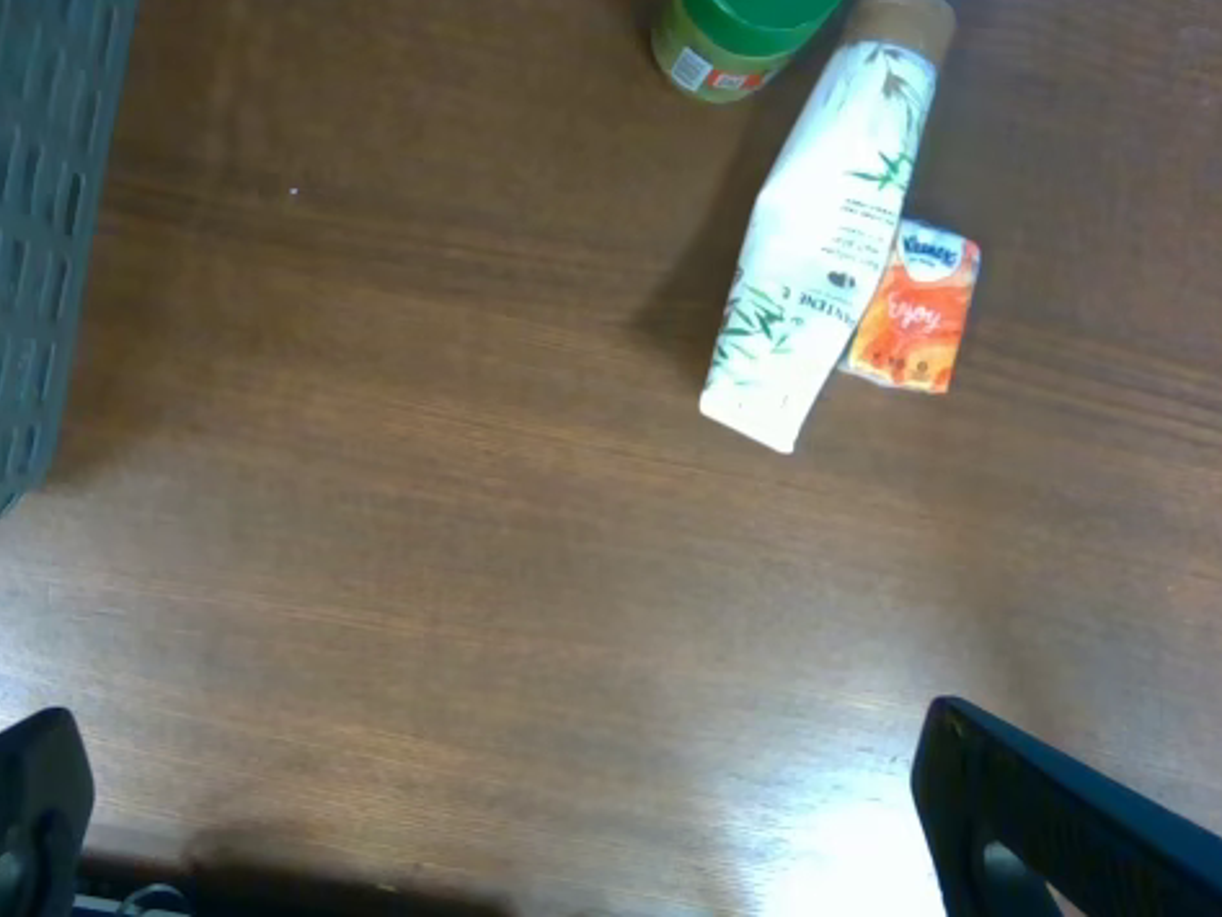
Suppose the tube gets bumped leftward in the photo. Does that move it toward the centre?
1. yes
2. no
1

Pushed sideways the long way to the frame's border, which border does the orange box near (x=905, y=347) hit, right or left?
1. right
2. left
2

